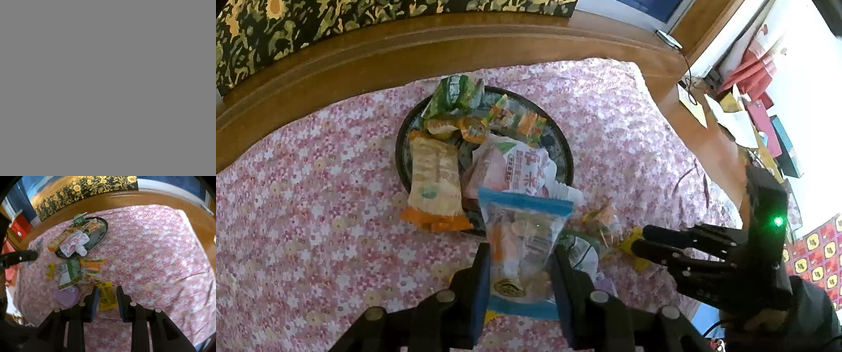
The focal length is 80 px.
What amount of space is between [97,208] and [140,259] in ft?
0.76

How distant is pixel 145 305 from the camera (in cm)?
10.7

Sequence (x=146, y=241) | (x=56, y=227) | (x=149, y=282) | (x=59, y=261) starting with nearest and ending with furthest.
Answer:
(x=149, y=282) → (x=146, y=241) → (x=59, y=261) → (x=56, y=227)

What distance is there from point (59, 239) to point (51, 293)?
15.1 centimetres

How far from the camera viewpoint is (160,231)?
17.1 centimetres

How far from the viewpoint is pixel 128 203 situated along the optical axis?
0.21 m

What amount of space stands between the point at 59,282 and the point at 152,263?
0.671ft

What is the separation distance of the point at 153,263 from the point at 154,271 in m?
0.02

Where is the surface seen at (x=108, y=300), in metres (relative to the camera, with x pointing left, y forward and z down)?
(0.000, 0.122, 0.053)

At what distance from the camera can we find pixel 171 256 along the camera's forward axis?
130 millimetres

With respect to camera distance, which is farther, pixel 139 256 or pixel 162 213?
pixel 162 213

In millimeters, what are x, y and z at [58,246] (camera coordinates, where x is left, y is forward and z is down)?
(140, 199, -58)

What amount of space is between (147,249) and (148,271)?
0.05m

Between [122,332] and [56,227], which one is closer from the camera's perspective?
[122,332]

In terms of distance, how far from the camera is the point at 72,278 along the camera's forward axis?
0.14 meters

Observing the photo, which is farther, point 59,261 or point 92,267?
point 59,261

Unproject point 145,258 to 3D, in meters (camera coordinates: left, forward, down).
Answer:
(-0.071, 0.145, -0.016)

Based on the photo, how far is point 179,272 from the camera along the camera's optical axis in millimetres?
112

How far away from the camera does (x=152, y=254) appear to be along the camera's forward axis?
145 mm

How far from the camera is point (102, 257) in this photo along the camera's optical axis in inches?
6.79

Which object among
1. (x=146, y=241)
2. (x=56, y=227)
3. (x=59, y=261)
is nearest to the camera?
(x=146, y=241)

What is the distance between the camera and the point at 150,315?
2.45 inches

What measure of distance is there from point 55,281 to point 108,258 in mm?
139
